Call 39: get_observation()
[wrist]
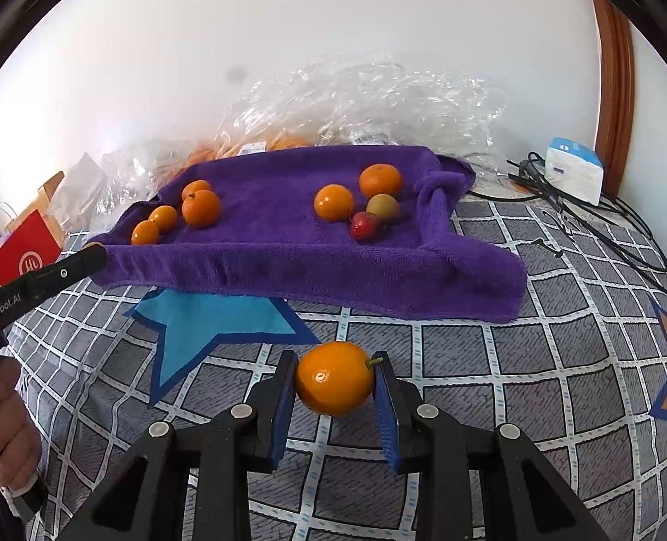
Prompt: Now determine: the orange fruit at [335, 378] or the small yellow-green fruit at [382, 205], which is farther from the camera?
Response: small yellow-green fruit

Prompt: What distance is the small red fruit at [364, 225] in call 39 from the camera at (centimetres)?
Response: 20.1

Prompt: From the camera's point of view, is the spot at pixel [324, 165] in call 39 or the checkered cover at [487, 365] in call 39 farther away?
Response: spot at pixel [324, 165] in call 39

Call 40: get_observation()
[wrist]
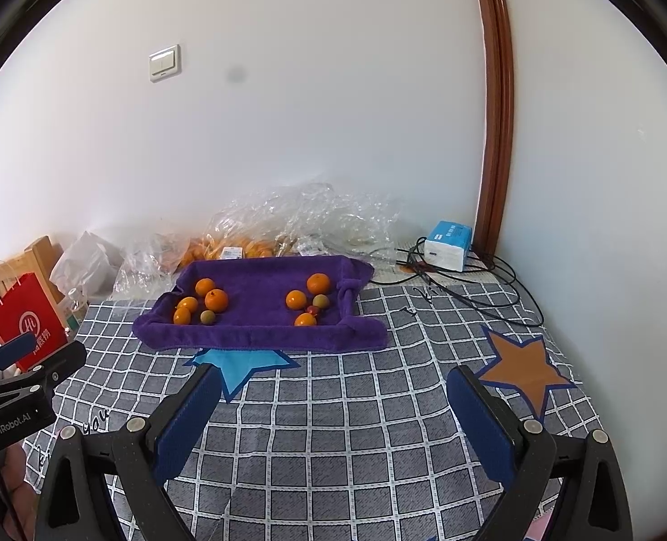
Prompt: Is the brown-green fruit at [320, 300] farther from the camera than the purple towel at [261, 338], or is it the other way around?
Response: brown-green fruit

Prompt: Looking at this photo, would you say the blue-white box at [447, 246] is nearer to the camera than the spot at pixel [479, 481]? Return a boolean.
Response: false

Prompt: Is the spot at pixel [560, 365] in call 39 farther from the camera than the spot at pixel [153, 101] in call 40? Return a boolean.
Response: false

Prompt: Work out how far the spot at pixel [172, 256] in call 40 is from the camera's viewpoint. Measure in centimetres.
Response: 55.0

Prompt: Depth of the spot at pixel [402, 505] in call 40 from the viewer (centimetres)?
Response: 19.3

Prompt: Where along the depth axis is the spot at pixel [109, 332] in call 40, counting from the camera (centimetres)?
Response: 40.4

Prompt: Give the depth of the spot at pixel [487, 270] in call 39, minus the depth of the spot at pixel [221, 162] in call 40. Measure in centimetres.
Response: -46.2

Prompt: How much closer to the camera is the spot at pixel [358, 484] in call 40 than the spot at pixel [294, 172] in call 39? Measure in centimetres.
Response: 11.1

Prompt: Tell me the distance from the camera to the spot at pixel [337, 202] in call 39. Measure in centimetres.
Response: 22.2

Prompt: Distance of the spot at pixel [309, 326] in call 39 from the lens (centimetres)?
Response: 16.3

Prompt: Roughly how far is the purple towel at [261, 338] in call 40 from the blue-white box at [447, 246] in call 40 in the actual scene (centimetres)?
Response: 40.3

